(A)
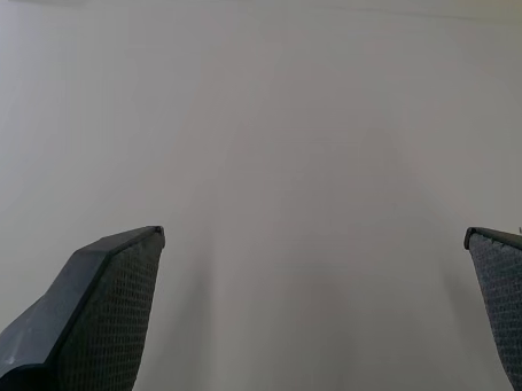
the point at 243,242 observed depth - 14.8 centimetres.
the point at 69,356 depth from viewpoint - 6.0 centimetres.
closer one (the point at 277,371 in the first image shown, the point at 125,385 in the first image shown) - The point at 125,385 in the first image shown.
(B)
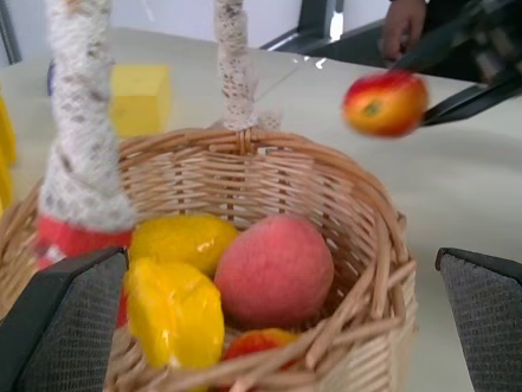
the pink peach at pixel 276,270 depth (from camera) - 24.9 centimetres.
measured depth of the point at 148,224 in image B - 30.8 centimetres.
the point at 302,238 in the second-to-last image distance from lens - 14.8 centimetres.
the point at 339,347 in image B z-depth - 16.1 centimetres.
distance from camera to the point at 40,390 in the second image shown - 6.0 centimetres.
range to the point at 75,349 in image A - 6.2 centimetres.
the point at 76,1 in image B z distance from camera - 11.1 centimetres.
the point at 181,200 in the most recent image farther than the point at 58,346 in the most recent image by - 26.1 centimetres.
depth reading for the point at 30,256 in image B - 24.3 centimetres.
